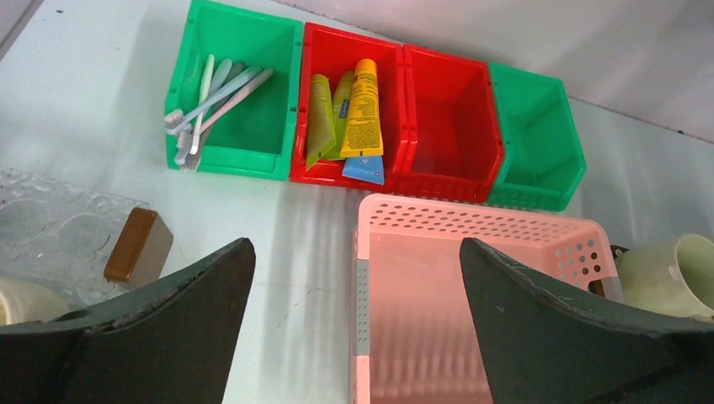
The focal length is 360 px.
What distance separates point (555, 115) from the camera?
19.65 inches

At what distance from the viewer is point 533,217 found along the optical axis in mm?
395

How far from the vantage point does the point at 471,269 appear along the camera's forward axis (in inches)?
5.27

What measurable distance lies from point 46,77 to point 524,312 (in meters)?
0.511

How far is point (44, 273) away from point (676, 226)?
801mm

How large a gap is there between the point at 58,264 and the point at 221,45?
290 mm

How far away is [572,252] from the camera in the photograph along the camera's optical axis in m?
0.440

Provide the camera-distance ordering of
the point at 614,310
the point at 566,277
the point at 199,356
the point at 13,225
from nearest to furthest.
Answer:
the point at 614,310 → the point at 199,356 → the point at 13,225 → the point at 566,277

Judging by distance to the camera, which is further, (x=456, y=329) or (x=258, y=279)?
(x=456, y=329)

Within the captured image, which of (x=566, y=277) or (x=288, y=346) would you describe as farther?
(x=566, y=277)

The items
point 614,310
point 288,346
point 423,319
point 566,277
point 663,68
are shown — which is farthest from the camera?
point 663,68

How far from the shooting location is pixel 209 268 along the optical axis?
108 millimetres

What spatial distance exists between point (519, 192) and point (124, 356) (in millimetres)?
459

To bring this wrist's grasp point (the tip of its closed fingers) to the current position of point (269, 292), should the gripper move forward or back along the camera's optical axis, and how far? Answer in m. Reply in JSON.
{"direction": "forward", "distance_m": 0.220}

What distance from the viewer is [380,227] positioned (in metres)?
0.414

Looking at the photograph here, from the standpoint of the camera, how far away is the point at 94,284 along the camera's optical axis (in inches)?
10.76

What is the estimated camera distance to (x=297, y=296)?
0.375m

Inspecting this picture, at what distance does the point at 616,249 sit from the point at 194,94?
0.562 meters

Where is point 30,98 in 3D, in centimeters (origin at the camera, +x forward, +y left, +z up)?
(37.6, 34.5, 11.0)

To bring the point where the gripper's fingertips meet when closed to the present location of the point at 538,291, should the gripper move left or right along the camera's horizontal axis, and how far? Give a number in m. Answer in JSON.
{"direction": "right", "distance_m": 0.045}

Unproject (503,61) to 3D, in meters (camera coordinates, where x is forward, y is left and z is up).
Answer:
(0.594, -0.238, 0.232)

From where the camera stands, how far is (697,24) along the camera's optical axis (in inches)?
19.69

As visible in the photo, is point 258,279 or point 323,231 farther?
point 323,231

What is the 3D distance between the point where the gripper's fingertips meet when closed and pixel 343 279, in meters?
0.255

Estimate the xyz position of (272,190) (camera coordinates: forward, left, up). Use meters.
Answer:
(0.411, 0.099, 0.013)

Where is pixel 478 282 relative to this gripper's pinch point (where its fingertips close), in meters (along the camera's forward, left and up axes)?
(-0.024, -0.043, -0.009)

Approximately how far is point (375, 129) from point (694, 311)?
1.283 feet
